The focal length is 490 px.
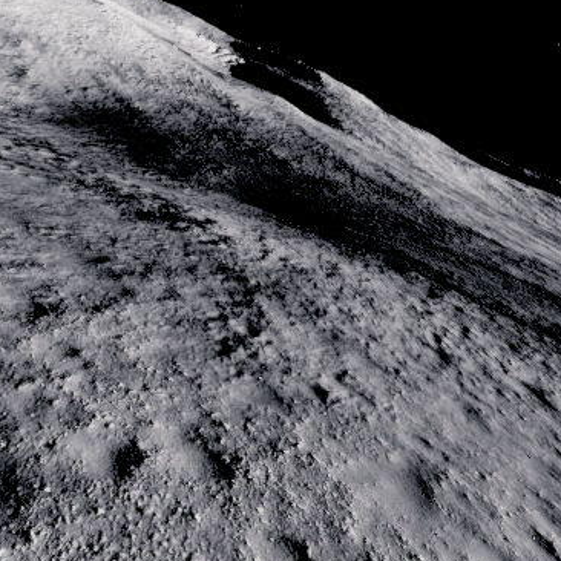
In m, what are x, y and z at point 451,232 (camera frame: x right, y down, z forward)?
(23.50, -6.62, 64.01)

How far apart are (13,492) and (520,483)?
7.63 metres

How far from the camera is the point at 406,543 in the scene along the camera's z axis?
19.6 feet

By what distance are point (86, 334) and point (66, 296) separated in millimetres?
1467

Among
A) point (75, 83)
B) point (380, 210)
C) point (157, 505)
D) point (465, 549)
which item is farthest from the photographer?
point (75, 83)

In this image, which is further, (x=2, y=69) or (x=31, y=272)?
(x=2, y=69)

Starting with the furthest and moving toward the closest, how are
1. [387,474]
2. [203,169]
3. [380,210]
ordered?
1. [380,210]
2. [203,169]
3. [387,474]

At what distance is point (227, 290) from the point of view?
13.2 metres

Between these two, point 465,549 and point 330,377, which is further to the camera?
point 330,377

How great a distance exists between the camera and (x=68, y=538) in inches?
181

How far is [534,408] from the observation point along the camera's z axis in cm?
1294

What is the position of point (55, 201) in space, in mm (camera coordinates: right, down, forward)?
(-6802, -2550, 16257)

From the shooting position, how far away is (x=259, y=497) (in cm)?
588

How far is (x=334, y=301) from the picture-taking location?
16491mm

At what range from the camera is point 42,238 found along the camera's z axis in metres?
11.9

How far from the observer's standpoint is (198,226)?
873 inches

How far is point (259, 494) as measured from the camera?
593 cm

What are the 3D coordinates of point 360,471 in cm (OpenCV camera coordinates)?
(118, 263, 710)

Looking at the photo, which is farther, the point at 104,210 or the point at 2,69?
the point at 2,69

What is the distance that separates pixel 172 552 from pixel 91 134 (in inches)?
2372

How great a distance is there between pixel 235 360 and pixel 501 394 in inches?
318

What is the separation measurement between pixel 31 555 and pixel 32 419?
1.78 meters

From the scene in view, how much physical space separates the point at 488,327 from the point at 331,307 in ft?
33.6
